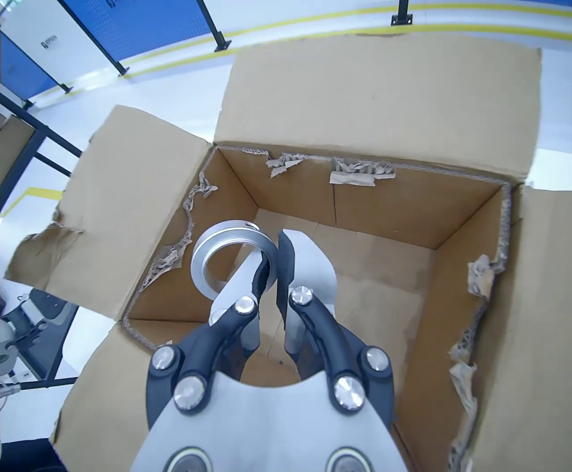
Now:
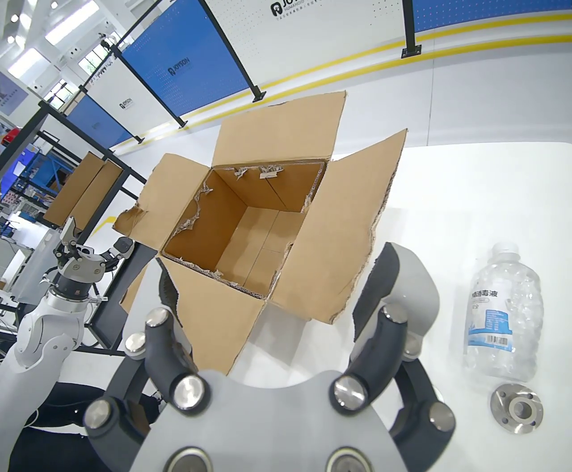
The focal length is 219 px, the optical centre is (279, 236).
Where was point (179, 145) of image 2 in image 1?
[121, 98]
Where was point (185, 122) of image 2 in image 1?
[126, 69]
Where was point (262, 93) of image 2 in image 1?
[227, 42]
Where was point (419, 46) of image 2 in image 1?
[410, 15]
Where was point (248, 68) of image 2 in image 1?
[210, 7]
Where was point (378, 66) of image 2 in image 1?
[367, 30]
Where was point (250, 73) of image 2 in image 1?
[212, 15]
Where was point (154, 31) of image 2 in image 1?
out of view
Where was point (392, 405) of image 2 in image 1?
out of view
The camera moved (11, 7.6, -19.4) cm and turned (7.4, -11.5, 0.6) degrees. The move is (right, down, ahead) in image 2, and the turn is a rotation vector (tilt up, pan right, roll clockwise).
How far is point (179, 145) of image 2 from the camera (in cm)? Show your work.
Same point in image 1: (121, 98)
Lens distortion: too large to triangulate
Depth by eye ≈ 259.0 cm
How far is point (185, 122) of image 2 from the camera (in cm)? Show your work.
Same point in image 1: (126, 69)
Lens distortion: too large to triangulate
Depth by eye ≈ 281.8 cm
